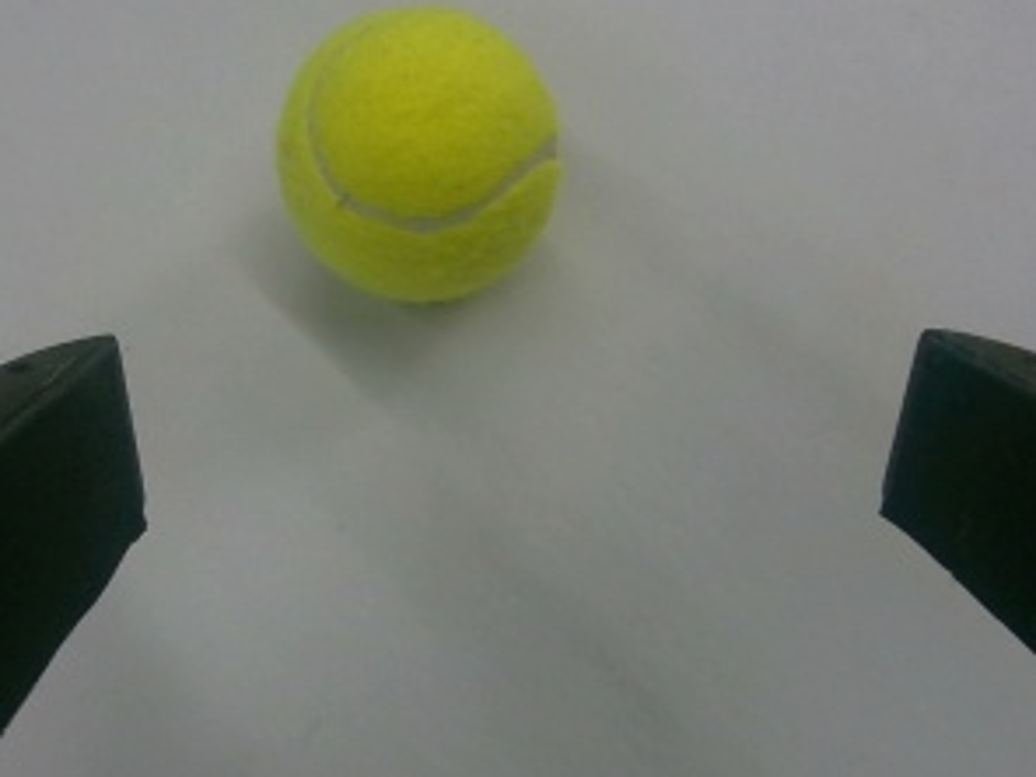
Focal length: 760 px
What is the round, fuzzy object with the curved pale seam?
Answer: A tennis ball
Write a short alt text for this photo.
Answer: A tennis ball on a pale surface, seen between two dark gripper fingers.
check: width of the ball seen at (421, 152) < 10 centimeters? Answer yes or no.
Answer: yes
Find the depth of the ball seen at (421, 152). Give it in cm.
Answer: 14.9 centimeters
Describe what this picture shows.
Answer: A yellow-green tennis ball sits on a plain pale grey surface, with two dark gripper fingers at the left and right edges.
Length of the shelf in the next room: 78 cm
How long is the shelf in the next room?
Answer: The shelf in the next room is 78 cm long.
